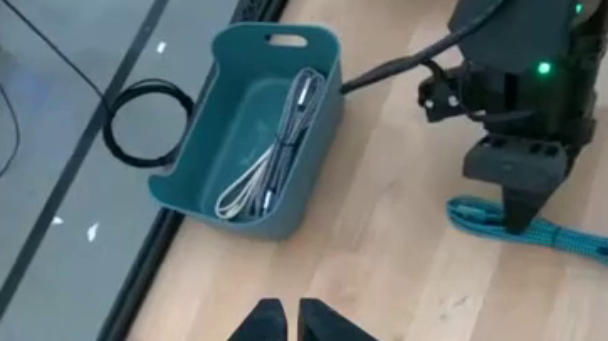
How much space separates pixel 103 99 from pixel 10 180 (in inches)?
18.37

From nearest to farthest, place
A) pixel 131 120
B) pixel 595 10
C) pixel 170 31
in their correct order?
pixel 595 10 < pixel 131 120 < pixel 170 31

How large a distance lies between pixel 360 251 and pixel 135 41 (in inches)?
69.64

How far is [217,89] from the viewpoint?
575 millimetres

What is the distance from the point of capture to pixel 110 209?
66.90 inches

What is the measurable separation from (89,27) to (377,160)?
77.10 inches

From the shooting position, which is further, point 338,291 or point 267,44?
point 267,44

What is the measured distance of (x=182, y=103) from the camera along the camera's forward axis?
163.6cm

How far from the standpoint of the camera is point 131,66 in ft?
6.453

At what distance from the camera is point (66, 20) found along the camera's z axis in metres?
2.233

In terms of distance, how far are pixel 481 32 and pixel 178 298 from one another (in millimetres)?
362

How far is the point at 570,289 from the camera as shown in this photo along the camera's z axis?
0.430 metres

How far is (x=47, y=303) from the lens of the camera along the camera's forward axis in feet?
5.300

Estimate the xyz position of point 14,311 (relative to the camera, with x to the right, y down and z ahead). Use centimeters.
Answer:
(-95.2, 46.0, 164.8)

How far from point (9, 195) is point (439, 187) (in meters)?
1.841

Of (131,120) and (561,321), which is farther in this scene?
(131,120)

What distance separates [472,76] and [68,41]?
6.958 ft

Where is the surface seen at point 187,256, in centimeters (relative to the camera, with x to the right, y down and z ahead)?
(-12.1, 8.8, 54.7)

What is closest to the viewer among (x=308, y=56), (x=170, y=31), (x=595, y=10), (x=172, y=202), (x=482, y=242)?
(x=595, y=10)

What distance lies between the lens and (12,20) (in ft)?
7.789

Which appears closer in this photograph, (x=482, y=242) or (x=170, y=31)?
(x=482, y=242)

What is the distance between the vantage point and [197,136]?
55.7 centimetres

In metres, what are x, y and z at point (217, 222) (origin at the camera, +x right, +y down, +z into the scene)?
(-0.076, 0.046, 0.468)
